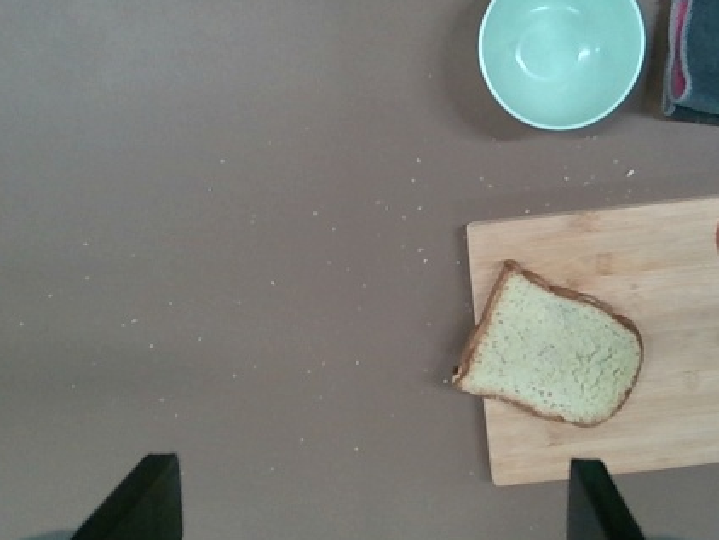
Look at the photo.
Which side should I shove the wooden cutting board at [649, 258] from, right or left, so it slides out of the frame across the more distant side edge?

right

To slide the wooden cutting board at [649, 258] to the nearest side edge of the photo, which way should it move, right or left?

right

